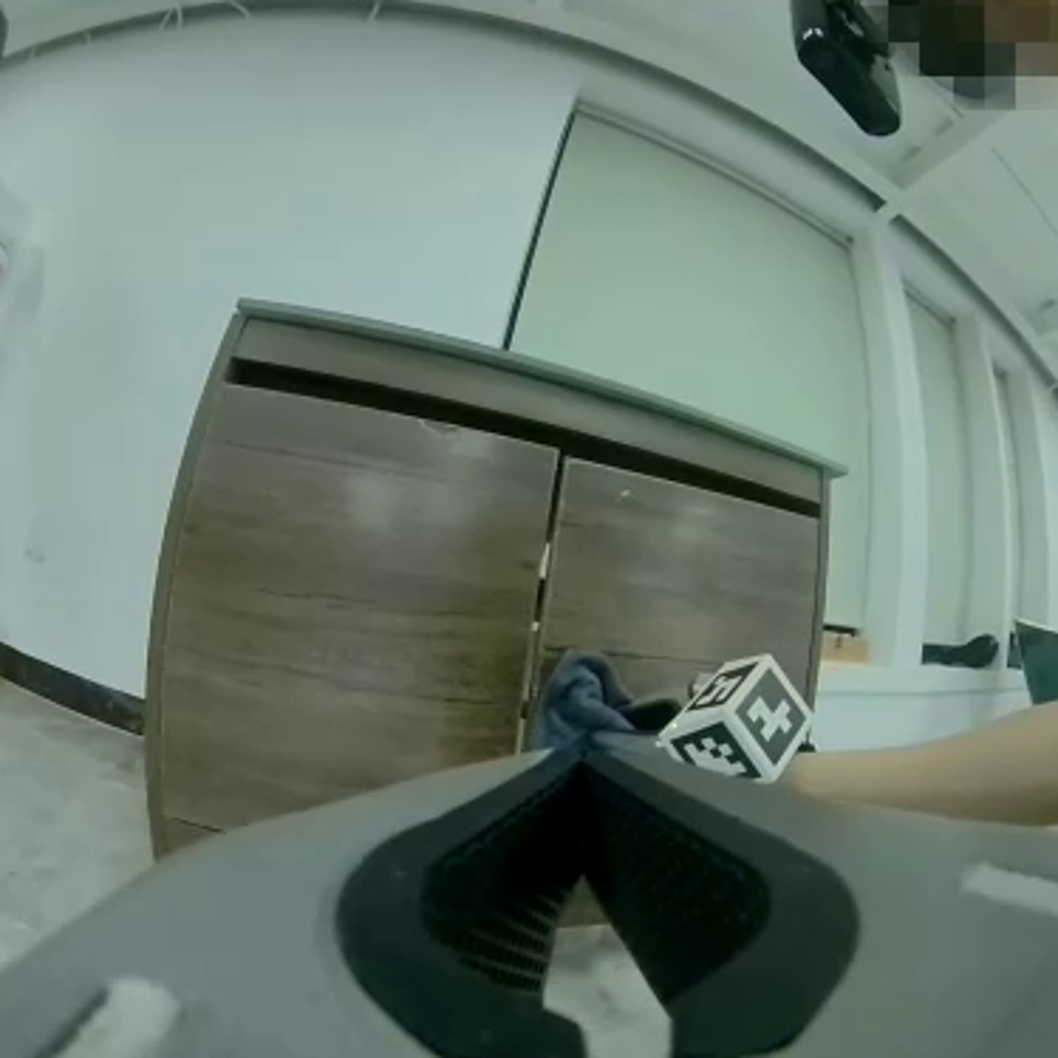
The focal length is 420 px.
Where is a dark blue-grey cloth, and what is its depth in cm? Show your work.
Pixel: (586, 702)
Edge pixels: (544, 700), (671, 700)
Size in the image = 671 - 544 = 127 px
Actual size ≈ 12.7 cm
Distance from the camera = focal length × actual size / size in the image = 420 × 12.7 / 127 = 42.0 cm
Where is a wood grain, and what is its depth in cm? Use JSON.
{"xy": [349, 626], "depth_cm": 36.8}
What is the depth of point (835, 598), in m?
1.43
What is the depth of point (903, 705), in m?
1.29
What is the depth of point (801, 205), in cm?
157.8
